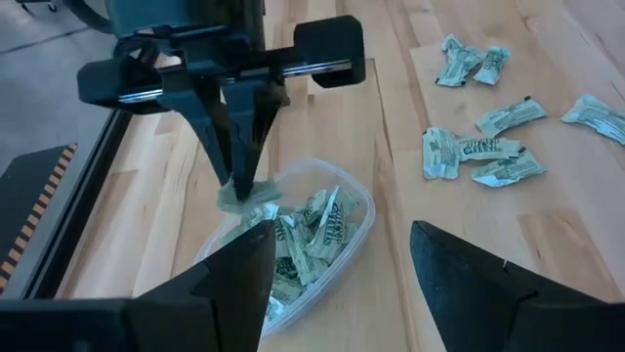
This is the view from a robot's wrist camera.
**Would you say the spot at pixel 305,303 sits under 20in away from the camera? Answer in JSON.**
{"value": true}

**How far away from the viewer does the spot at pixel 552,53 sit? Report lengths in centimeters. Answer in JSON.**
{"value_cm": 32.7}

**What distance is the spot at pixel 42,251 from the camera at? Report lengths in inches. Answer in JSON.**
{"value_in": 13.3}

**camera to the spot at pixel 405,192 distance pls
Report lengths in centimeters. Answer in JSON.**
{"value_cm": 28.7}

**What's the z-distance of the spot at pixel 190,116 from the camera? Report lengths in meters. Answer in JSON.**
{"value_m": 0.202}

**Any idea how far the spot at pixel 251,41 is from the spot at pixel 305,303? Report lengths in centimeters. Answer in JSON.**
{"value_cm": 17.7}

